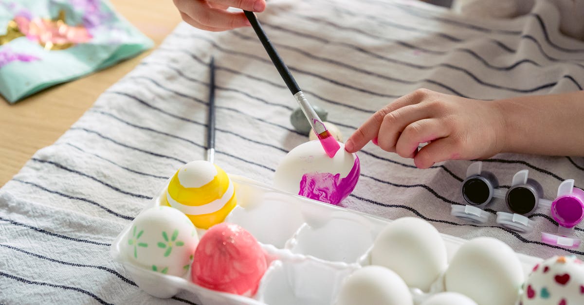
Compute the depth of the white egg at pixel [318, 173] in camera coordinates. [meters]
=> 0.562 m.
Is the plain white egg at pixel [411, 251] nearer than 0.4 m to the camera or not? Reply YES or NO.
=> NO.
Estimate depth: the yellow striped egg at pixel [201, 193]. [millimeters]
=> 537 mm.
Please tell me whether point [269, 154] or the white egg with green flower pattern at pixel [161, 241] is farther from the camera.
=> Point [269, 154].
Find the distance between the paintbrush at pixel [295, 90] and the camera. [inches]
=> 23.3 in.
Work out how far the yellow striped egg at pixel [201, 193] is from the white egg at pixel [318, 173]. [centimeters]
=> 8.0 cm.
